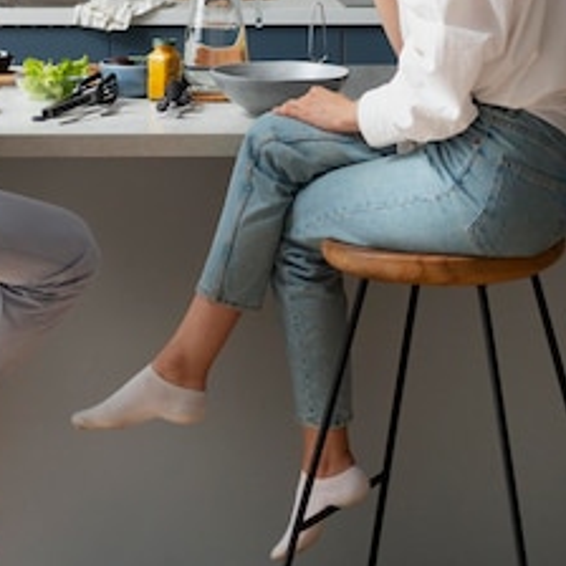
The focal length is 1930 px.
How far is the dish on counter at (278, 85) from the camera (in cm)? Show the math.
Edge pixels: (224, 95), (347, 70)
Actual size ≈ 19.1 cm
Size in pixels = √((347 − 224)² + (95 − 70)²) = 126 px
Depth = focal length × actual size / size in pixels = 1930 × 19.1 / 126 = 292.6 cm
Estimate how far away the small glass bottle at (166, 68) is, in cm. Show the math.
Edge pixels: (156, 40), (155, 103)
Actual size ≈ 10.1 cm
Size in pixels = √((156 − 155)² + (103 − 40)²) = 63 px
Depth = focal length × actual size / size in pixels = 1930 × 10.1 / 63 = 309.4 cm
